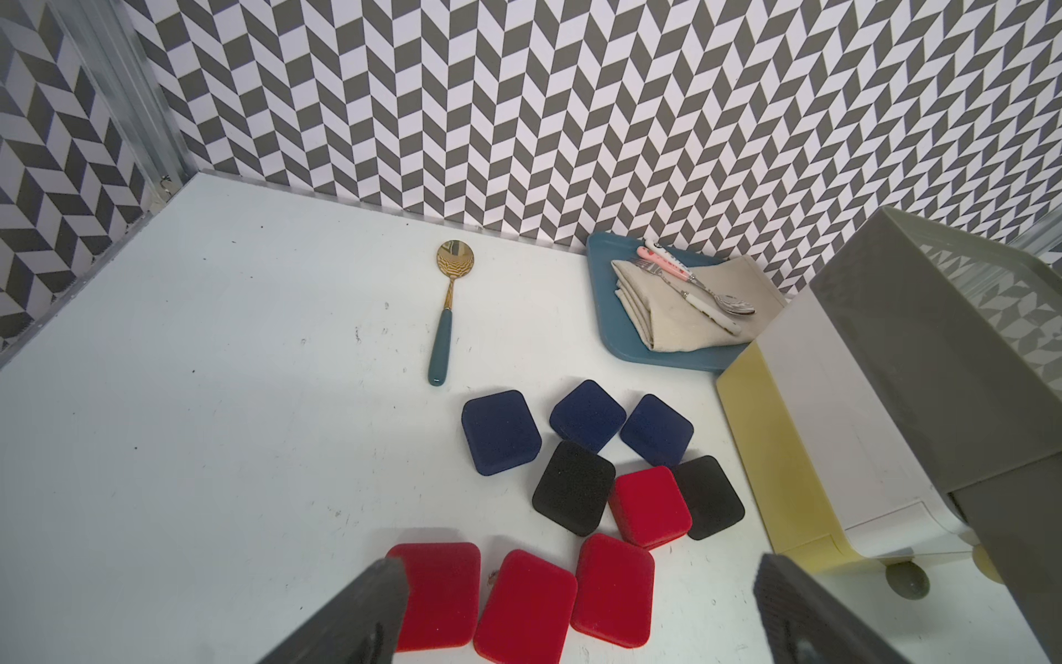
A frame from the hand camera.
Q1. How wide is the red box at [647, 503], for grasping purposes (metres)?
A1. 0.062 m

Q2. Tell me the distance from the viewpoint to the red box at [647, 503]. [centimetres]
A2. 31.3 cm

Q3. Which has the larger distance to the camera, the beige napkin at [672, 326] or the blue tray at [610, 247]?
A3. the blue tray

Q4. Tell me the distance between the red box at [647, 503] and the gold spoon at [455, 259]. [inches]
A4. 12.8 in

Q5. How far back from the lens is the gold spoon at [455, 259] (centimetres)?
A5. 44.3 cm

